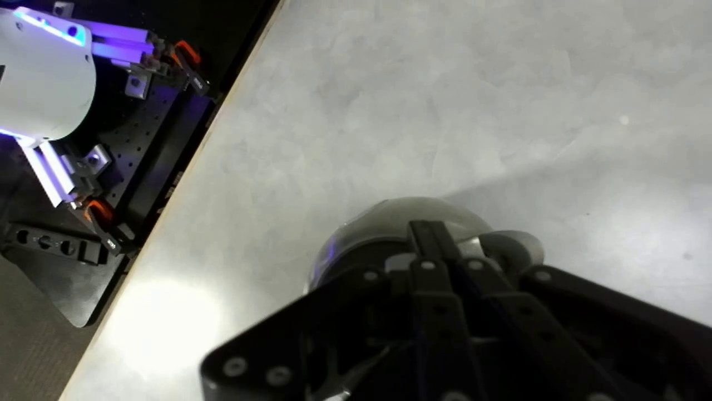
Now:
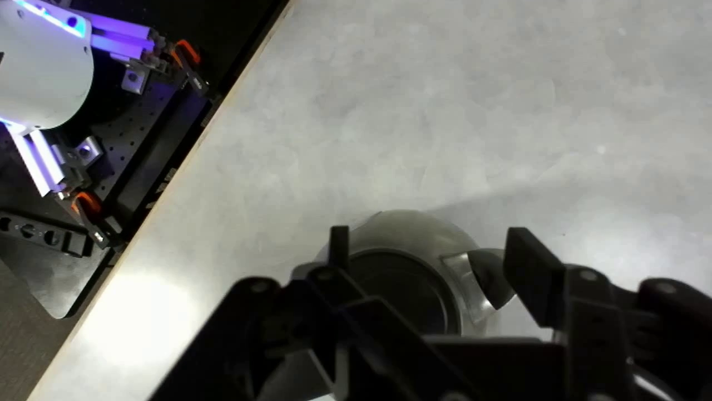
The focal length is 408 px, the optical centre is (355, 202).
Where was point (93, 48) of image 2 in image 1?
[94, 55]
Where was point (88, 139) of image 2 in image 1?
[96, 147]
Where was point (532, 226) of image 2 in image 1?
[552, 207]
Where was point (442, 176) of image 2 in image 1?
[454, 160]
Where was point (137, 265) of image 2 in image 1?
[151, 270]
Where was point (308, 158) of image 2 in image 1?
[314, 151]
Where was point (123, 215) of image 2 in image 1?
[135, 221]
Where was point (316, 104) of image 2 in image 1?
[318, 95]
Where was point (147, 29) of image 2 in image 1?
[145, 32]
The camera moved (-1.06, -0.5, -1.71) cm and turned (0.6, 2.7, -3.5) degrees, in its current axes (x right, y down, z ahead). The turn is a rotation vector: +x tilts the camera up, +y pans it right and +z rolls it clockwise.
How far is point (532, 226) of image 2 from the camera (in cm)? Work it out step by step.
Match in image 1: (552, 207)
Lens distortion: small
Without the rotation = (552, 207) rotated by (-0.6, -2.7, 3.5) degrees = (528, 222)
Parallax in x = 528 - 532 = -4 px, too small to triangulate
Depth: about 42.2 cm
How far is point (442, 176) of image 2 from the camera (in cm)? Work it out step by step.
Match in image 1: (454, 160)
Lens distortion: small
Without the rotation = (454, 160) rotated by (-0.6, -2.7, 3.5) degrees = (436, 170)
Parallax in x = 436 - 442 = -6 px, too small to triangulate
Depth: about 44.8 cm
